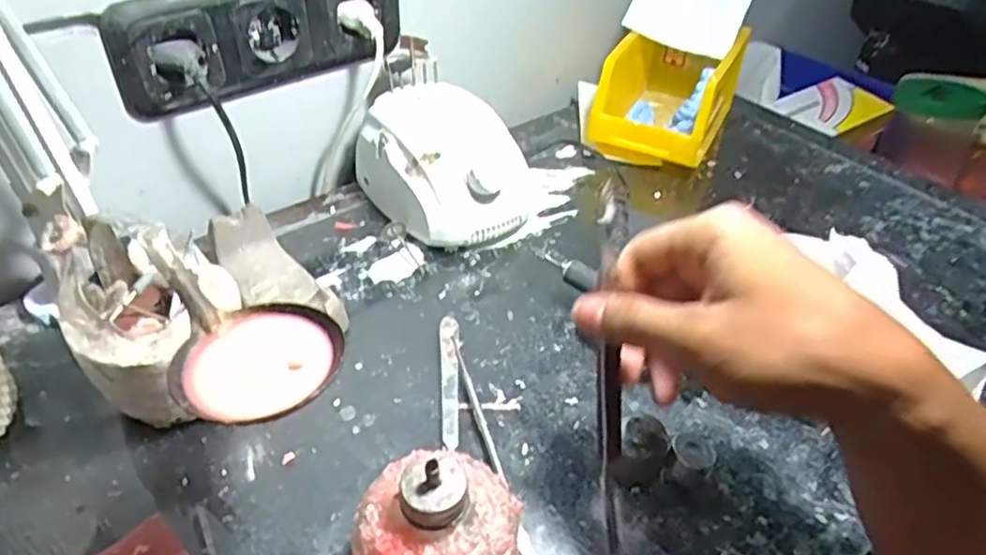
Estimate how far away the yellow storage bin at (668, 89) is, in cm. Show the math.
Edges: (586, 140), (750, 28)
Actual size ~ 19.4 cm
Size in the image = sqrt((750 - 586)**2 + (140 - 28)**2) = 199 px
Focal length ~ 680 px
Depth = focal length * actual size / size in the image = 680 * 19.4 / 199 = 66.3 cm
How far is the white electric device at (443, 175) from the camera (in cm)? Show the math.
Edges: (355, 165), (528, 165)
Actual size ~ 14.1 cm
Size in the image = 528 - 355 = 173 px
Depth = focal length * actual size / size in the image = 680 * 14.1 / 173 = 55.4 cm
